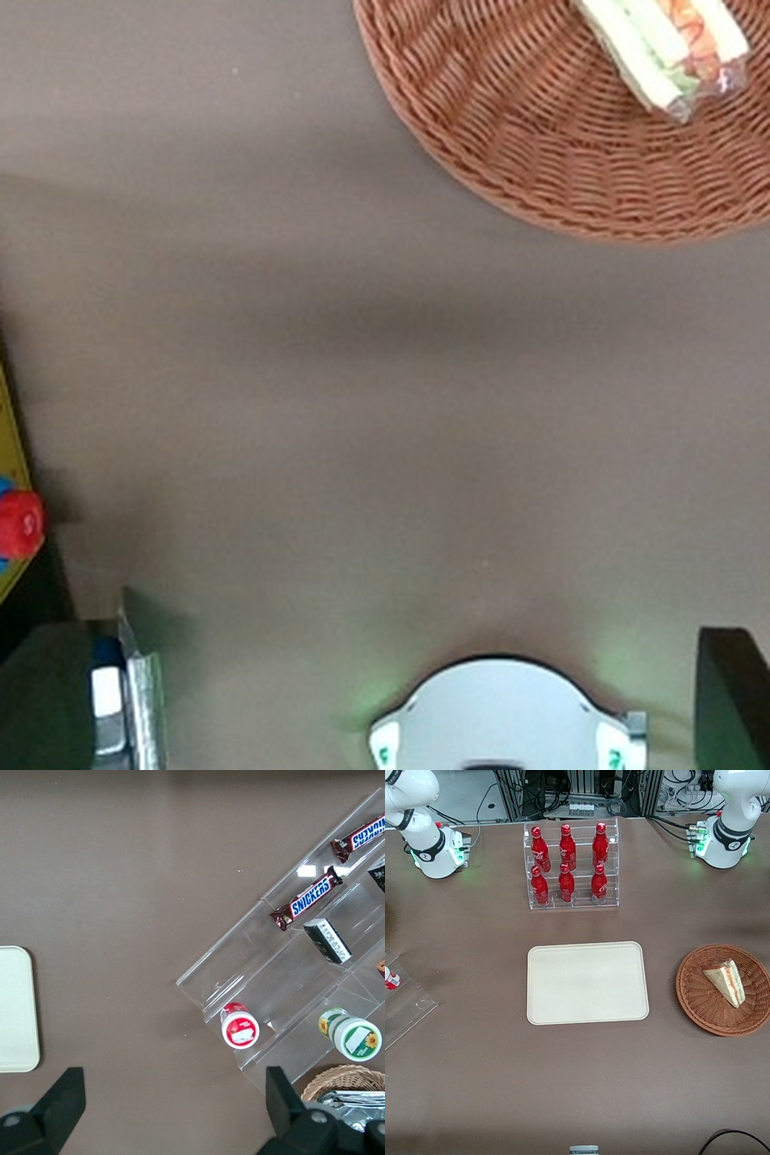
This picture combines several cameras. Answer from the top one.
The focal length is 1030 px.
how far the point at column 291, row 253 from the round reddish-brown basket at column 449, row 64
(Unit: cm) No need to be exact.
About 15 cm apart.
how far the point at column 38, row 596 from the point at column 439, row 552
(Unit: cm) No need to be exact.
About 26 cm apart.
how far the point at column 657, row 201 from the point at column 79, row 156
(Unit: cm) No need to be exact.
About 33 cm apart.
how far the point at column 40, row 544 from the point at column 270, row 573
(Unit: cm) No need to be exact.
About 15 cm apart.
Which of these is closer to the viewer: the round reddish-brown basket at column 449, row 64 or the point at column 38, row 596?
The round reddish-brown basket at column 449, row 64 sits closer.
Which is farther out, the point at column 270, row 573 or the point at column 79, row 156?
The point at column 270, row 573 is more distant.
Depth estimate for the point at column 657, row 201, please. (Unit: cm) No need to be exact.
53 cm from the camera.
Give me the depth of the point at column 291, row 253. (Unit: cm) No need to be exact.
That's 61 cm.
